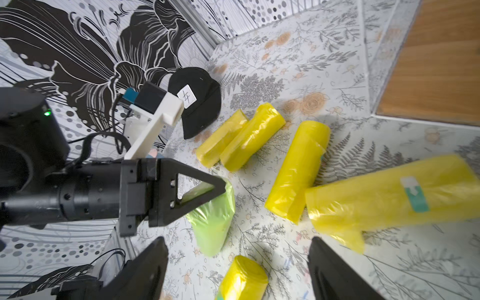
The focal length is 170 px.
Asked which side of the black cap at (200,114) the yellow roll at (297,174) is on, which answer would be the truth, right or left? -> Right
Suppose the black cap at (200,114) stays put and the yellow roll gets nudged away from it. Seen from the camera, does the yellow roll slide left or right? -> Right
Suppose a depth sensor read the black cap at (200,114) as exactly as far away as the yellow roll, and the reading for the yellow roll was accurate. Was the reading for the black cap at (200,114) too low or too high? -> Too low
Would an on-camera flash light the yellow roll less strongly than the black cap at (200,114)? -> No
